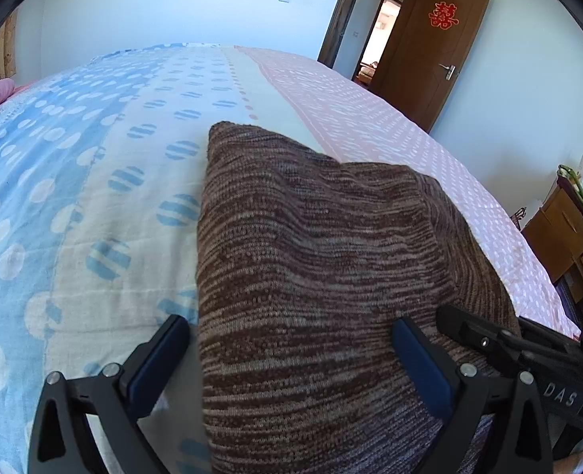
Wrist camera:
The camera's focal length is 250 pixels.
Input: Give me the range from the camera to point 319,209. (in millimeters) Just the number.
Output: 132
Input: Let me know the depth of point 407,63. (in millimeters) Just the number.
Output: 1796
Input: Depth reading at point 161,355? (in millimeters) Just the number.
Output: 72
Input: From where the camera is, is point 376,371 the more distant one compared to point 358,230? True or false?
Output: false
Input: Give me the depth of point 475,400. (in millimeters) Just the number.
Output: 44
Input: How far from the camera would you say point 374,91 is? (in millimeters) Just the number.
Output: 2322
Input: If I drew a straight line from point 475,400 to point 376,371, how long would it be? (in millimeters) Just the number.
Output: 45
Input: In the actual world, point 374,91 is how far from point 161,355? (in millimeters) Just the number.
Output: 2986
